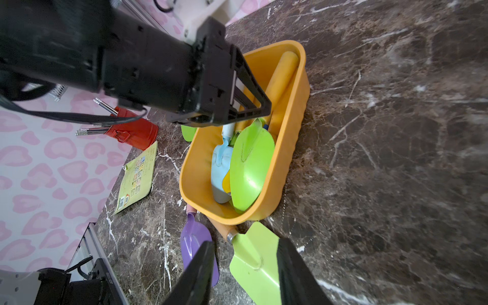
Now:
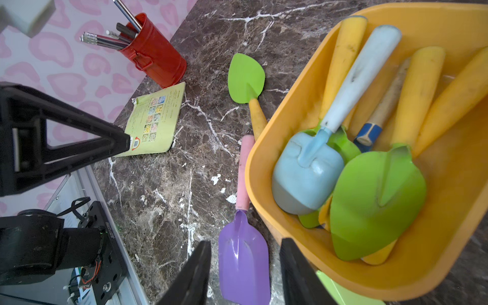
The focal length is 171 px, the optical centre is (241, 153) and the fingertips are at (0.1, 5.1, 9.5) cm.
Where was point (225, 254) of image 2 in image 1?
[182, 250]
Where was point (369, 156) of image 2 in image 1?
[239, 137]
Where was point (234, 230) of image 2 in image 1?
[187, 230]
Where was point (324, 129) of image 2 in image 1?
[223, 136]
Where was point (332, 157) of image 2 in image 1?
[229, 151]
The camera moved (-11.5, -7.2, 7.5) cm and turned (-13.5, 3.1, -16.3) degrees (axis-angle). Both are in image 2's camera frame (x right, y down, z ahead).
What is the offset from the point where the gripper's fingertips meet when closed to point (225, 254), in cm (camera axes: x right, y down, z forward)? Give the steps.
Match in image 1: (182, 250)
Lens distortion: small
Without the rotation = (182, 250) rotated by (13.5, -3.1, 16.3) degrees = (159, 185)
Shift in y = 185 − 254 = -69 px
Pixels from centre = 185 − 153 = 32 px
Depth = (focal length × move down − pixels from centre × move ahead) / shift = (171 × (-7.2) − 32 × 7.5) / (-69) = (-1231.2 − 240) / (-69) = -1471.2 / (-69) = 21.3 cm
Right of the camera ≈ -2.0 cm
Down from the camera ≈ 11.7 cm
Offset = (right, down, depth) − fingertips = (-2.0, 11.7, 21.3) − (0.1, 5.1, 9.5) = (-2.1, 6.6, 11.8) cm
Is that point where the fingertips would close? no
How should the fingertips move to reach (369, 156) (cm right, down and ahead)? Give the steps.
Match in image 1: (239, 137)
Lens distortion: small
Without the rotation = (239, 137) rotated by (13.5, -3.1, 16.3) degrees = (240, 94)
Shift in x = 240 − 369 = -129 px
Pixels from centre = 240 − 241 = -1 px
Depth = (focal length × move right − pixels from centre × move ahead) / shift = (171 × (-11.5) − (-1) × 7.5) / (-129) = (-1966.5 − (-7.5)) / (-129) = -1959 / (-129) = 15.2 cm
Right of the camera = (x − centre x) × depth / focal length = (369 − 241) × 15.2 / 171 = 11.4 cm
Down from the camera = (y − centre y) × depth / focal length = (156 − 153) × 15.2 / 171 = 0.3 cm
Offset = (right, down, depth) − fingertips = (11.4, 0.3, 15.2) − (0.1, 5.1, 9.5) = (11.3, -4.8, 5.7) cm
Is that point where the fingertips would close? no
